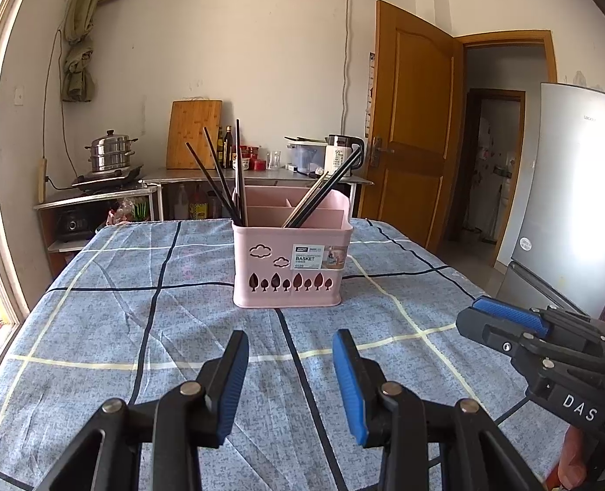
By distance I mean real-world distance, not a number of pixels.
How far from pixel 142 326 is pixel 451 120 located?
203.6cm

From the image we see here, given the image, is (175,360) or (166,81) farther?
(166,81)

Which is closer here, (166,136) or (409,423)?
(409,423)

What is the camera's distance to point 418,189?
1.674 m

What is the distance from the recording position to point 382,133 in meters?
1.444

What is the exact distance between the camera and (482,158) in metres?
2.892

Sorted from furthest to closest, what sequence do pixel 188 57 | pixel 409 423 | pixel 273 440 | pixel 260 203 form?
pixel 188 57, pixel 260 203, pixel 273 440, pixel 409 423

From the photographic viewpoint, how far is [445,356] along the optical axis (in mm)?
268

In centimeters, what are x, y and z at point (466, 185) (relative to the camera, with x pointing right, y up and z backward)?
(204.3, 78.3, -286.0)

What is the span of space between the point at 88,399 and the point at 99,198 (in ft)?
3.898

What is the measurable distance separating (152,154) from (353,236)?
1411mm

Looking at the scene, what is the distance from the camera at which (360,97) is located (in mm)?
1671

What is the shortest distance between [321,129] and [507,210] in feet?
7.026

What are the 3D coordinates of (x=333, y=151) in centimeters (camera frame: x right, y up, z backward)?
(16.4, 48.9, -132.8)

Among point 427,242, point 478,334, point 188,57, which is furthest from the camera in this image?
point 427,242

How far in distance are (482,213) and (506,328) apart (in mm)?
3963

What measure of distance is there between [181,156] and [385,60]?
133.7 cm

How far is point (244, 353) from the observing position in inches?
4.14

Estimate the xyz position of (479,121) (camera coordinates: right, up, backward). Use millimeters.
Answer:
(2208, 1592, -2563)

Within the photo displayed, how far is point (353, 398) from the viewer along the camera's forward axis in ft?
0.249

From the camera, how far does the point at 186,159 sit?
1.437 meters

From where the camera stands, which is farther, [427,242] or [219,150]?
[427,242]

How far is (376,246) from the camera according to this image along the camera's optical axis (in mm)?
576
